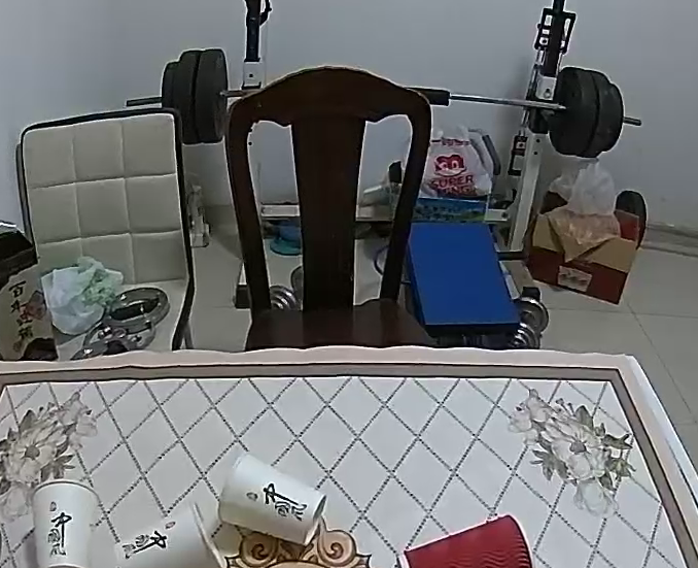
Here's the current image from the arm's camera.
Input: From the camera, how far is pixel (x=674, y=467)?
a. 1.38 meters
b. 0.67 meters
c. 0.16 meters
d. 0.33 meters
Output: b. 0.67 meters
Input: From the camera, how far is pixel (x=246, y=208)?
a. 1.34 meters
b. 0.89 meters
c. 2.04 meters
d. 3.08 meters
Output: a. 1.34 meters
Input: From the camera, how far is pixel (x=667, y=249)?
a. 2.73 meters
b. 1.81 meters
Output: a. 2.73 meters
Input: From the camera, how far is pixel (x=515, y=184)?
a. 8.66 meters
b. 2.39 meters
c. 16.49 meters
d. 4.55 meters
Output: b. 2.39 meters
Input: From the camera, how far is pixel (x=0, y=203)?
a. 2.84 meters
b. 6.12 meters
c. 13.21 meters
d. 1.32 meters
Output: d. 1.32 meters
Input: From the camera, how far is pixel (x=372, y=542)?
a. 1.14 meters
b. 2.22 meters
c. 0.58 meters
Output: c. 0.58 meters
Input: What depth would a depth sensor at the camera report for pixel (x=43, y=323)?
a. 0.62 meters
b. 1.23 meters
c. 0.87 meters
d. 1.73 meters
Output: b. 1.23 meters
